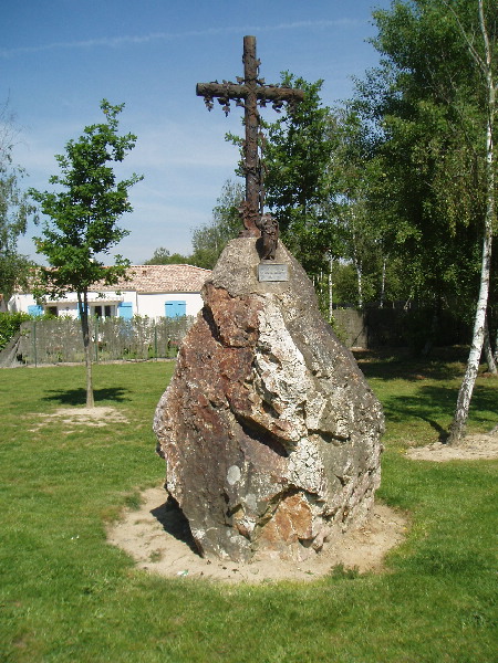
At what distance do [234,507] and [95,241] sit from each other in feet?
32.3

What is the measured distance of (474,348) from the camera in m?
11.6

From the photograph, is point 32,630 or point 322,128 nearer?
point 32,630

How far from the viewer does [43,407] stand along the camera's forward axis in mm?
16062

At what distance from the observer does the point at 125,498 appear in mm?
8414

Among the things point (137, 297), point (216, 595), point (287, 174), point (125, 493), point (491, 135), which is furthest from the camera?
point (137, 297)

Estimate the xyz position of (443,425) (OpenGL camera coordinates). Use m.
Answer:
(4.04, -1.97, -13.24)

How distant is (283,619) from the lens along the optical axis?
5.16 metres

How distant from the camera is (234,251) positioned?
688 cm

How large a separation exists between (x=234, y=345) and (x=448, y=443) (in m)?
6.39

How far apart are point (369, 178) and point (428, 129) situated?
1961 millimetres

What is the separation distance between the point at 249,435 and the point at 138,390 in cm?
1324

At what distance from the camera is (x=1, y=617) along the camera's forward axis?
5188mm

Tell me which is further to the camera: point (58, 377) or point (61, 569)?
point (58, 377)

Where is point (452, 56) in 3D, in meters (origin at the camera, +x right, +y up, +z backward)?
(6.09, 8.25, -19.09)

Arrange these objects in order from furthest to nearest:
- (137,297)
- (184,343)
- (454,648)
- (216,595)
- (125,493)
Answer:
(137,297) > (125,493) > (184,343) > (216,595) > (454,648)

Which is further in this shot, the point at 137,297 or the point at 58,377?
the point at 137,297

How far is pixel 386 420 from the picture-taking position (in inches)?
549

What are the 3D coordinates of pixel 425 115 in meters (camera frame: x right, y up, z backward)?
(4.84, 5.93, -17.45)

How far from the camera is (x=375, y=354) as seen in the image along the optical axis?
29688 millimetres

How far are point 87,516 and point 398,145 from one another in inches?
581

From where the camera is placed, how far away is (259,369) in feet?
20.1

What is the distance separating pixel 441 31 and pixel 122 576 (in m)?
17.1
